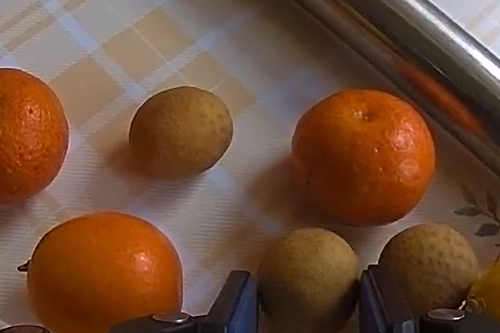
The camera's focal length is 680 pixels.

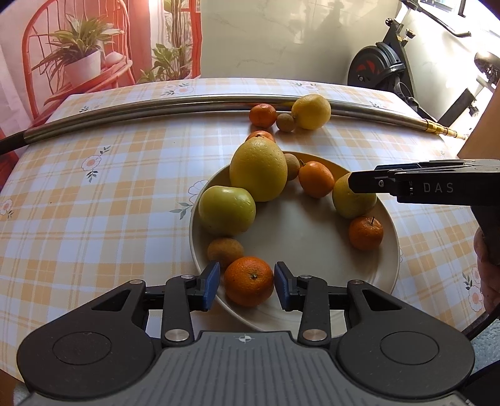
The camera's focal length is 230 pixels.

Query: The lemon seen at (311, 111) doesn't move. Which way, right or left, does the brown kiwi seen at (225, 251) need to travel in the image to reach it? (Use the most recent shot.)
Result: Right.
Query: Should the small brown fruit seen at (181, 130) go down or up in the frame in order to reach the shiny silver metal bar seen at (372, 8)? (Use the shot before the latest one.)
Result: Up.
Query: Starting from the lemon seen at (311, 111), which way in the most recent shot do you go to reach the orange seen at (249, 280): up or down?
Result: Down.
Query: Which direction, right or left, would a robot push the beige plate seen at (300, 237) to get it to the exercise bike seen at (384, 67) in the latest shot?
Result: Right.
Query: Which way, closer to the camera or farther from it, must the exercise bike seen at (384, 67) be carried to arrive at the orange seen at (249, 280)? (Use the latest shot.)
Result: Closer.
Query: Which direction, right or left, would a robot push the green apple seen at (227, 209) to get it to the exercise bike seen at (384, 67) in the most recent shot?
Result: Right.
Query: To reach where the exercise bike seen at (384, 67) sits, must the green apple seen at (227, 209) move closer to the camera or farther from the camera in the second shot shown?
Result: Farther.
